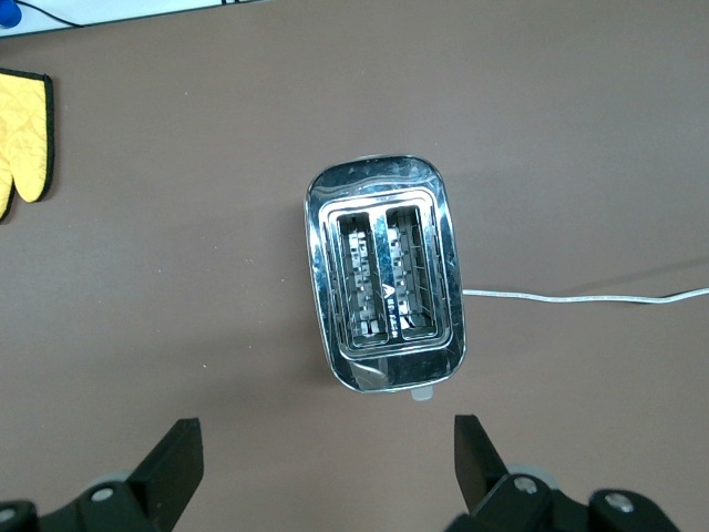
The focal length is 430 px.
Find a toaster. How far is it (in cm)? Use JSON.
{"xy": [386, 278], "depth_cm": 44.9}
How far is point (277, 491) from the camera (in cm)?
63.9
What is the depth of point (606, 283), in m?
0.631
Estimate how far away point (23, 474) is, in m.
0.633
